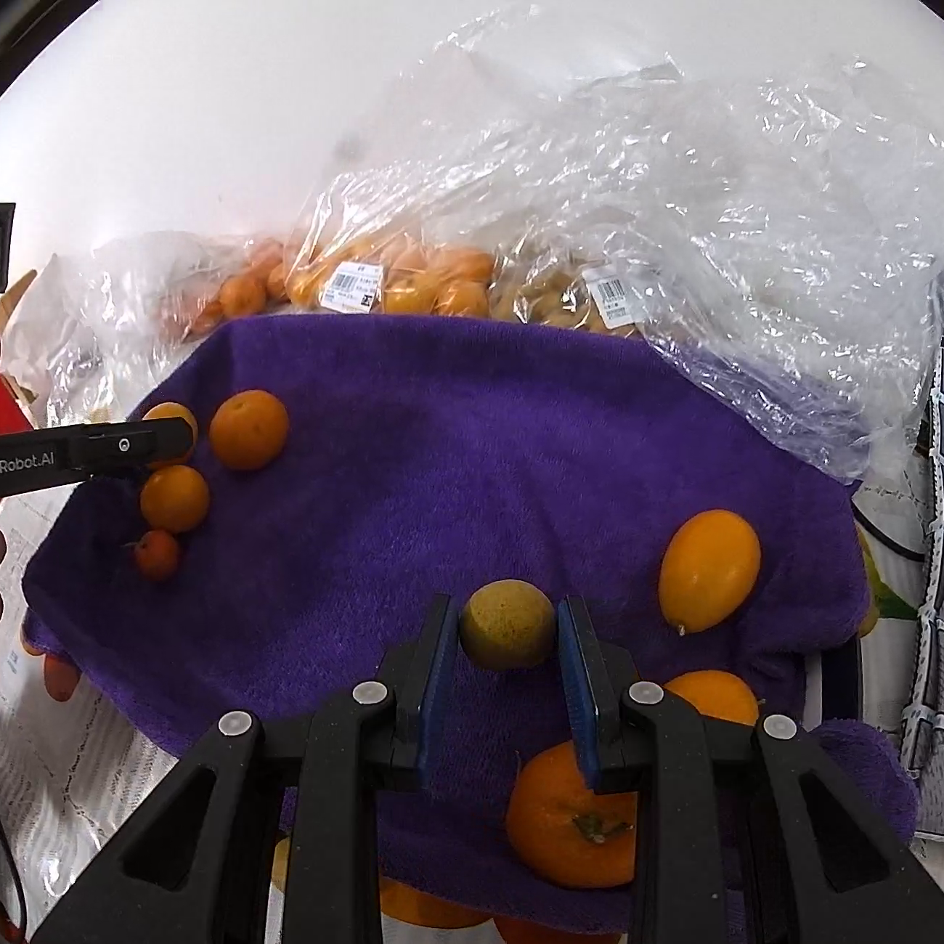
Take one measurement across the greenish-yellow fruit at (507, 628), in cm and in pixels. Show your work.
Real span: about 2.4 cm
Edges: (507, 579), (507, 669)
Span in pixels = 669 - 579 = 90 px
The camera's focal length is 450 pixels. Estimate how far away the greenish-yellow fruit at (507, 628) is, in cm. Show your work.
Depth = focal length * real span / span in pixels = 450 * 2.4 / 90 = 12.0 cm
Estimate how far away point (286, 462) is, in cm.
19.2
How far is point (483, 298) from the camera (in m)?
0.252
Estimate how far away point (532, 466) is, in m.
0.181
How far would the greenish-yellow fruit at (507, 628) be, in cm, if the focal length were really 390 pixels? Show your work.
Depth = focal length * real span / span in pixels = 390 * 2.4 / 90 = 10.4 cm
